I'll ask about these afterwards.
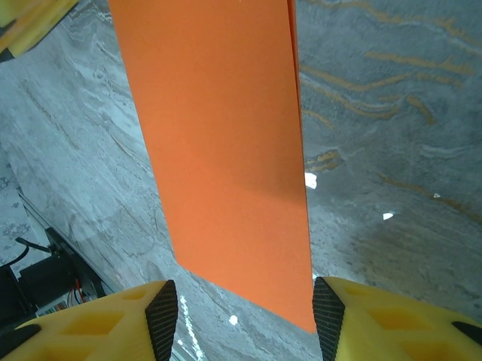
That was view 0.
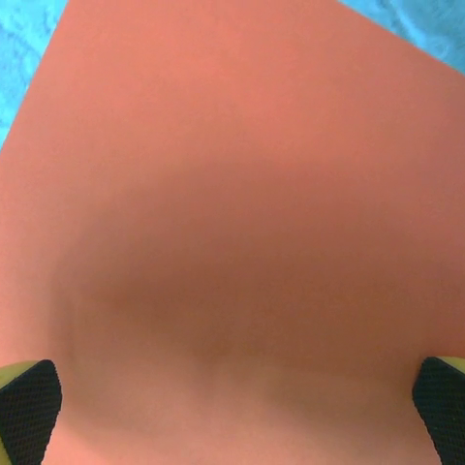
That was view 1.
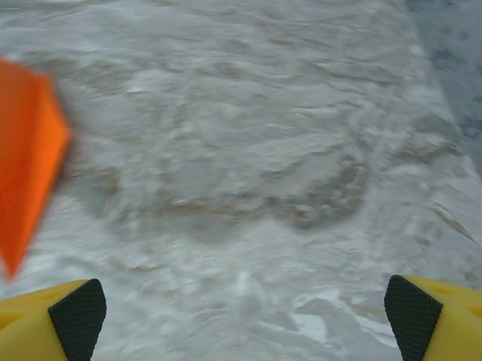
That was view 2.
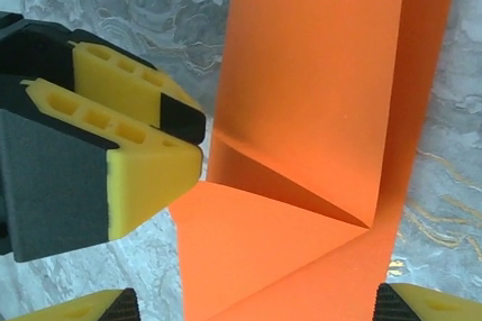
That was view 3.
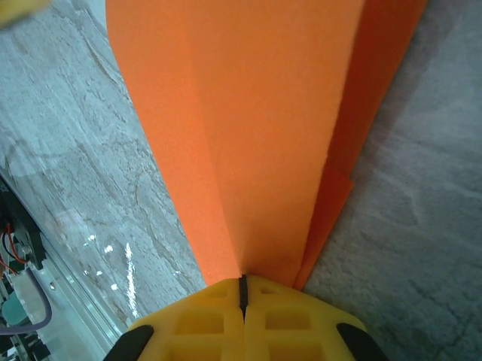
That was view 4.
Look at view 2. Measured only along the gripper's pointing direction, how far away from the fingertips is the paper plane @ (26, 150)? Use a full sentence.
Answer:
Along the gripper's pointing direction, the paper plane @ (26, 150) lies ahead of the fingertips by 7.4 inches.
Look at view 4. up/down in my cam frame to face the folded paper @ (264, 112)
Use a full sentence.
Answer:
To be aimed dead at the folded paper @ (264, 112), I should move in my camera view up.
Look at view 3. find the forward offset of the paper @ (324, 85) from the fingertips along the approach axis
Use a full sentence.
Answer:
The approach-axis offset between the TCP and the paper @ (324, 85) is 3.2 inches.
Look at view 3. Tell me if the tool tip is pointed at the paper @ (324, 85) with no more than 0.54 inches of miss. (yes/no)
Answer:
No
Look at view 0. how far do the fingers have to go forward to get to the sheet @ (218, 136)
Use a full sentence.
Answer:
The remaining forward travel before the fingers are even with the sheet @ (218, 136) is 1.8 inches.
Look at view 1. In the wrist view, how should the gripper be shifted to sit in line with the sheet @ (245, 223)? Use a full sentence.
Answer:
For the TCP to aim directly at the sheet @ (245, 223), the required in-plane correction is 0.0 inches right and 1.3 inches up.
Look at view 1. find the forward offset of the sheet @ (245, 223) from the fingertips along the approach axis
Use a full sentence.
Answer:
For the fingertips to be even with the sheet @ (245, 223), the arm must advance 0.6 inches.
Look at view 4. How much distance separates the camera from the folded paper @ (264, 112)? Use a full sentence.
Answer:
In camera coordinates, the folded paper @ (264, 112) has a depth of 2.7 inches.
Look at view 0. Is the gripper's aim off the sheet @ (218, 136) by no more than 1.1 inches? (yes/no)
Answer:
No
